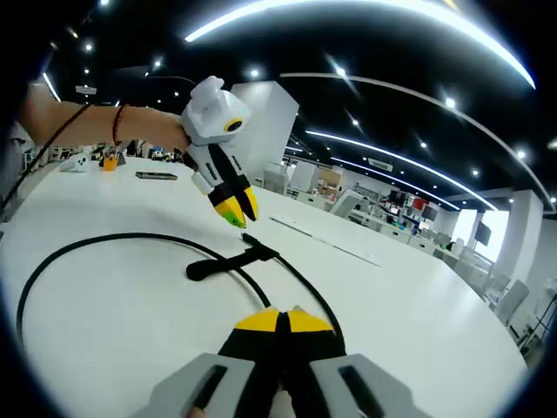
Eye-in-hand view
[request] At what distance from the camera does the strap located at x=229, y=260 appear? (Unit: inches) Number only.
[reply] 7.8
[request] Distance of point x=289, y=96 from the lens? (Unit: inches) Number only.
[reply] 113.9
[request] Give an estimate of the distance between point x=289, y=96 and the strap located at x=229, y=260. (Unit: inches) Number only.
[reply] 143.7
[request] Find the depth of point x=325, y=153. (Unit: inches) Number only.
[reply] 209.7
[request] Depth-wise, point x=226, y=305 or point x=210, y=185: which comes first?
[reply] point x=226, y=305
[request] Let me know the depth of point x=412, y=322. (Unit: inches) Number only.
[reply] 6.2
[request] Estimate the camera's range to point x=251, y=128. (Unit: inches) Number only.
[reply] 105.5
[request] Determine whether point x=164, y=266 is located at a distance greater than 4 inches from the camera.
[reply] yes
